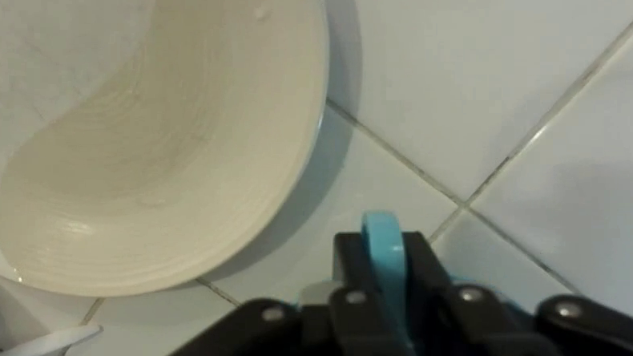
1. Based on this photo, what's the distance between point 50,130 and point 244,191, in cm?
approx. 10 cm
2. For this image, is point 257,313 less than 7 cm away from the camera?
nope
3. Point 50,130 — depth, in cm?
approx. 27 cm
